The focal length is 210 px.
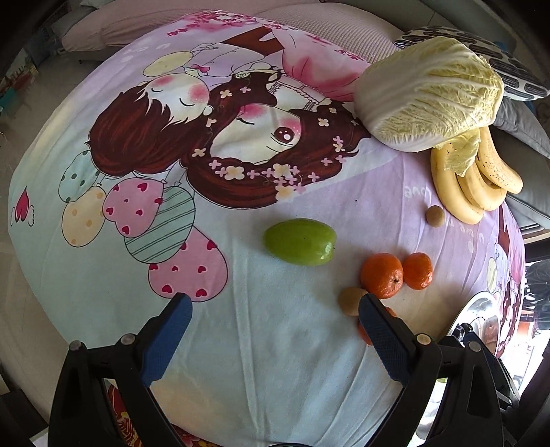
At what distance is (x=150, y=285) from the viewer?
0.15m

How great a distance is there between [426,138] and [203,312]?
0.26 meters

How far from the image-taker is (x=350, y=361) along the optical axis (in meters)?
0.16

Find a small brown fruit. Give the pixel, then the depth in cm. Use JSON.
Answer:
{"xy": [351, 300], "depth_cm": 15.6}

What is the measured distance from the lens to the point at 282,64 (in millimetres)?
207

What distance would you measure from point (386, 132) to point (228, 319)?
0.769 feet

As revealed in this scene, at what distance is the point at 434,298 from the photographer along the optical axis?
7.25 inches

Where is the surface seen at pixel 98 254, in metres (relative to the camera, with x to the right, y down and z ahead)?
(-0.161, 0.017, 0.143)

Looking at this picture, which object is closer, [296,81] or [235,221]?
[235,221]

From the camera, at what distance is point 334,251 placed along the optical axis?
17.7 centimetres

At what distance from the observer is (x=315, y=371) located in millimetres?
154

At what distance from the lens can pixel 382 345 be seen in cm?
7.8

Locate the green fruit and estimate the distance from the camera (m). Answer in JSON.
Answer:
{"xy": [300, 241], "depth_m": 0.147}

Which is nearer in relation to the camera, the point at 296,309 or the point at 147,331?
the point at 147,331

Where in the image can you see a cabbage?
(430,93)

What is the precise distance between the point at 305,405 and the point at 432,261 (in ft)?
0.67

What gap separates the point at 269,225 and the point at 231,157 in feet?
0.23

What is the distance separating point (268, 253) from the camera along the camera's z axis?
168 millimetres

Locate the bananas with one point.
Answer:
(474, 185)

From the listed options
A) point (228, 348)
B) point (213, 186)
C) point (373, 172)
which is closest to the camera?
point (228, 348)

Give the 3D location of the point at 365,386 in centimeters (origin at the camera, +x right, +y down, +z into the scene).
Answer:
(9.0, 14.9, 15.5)
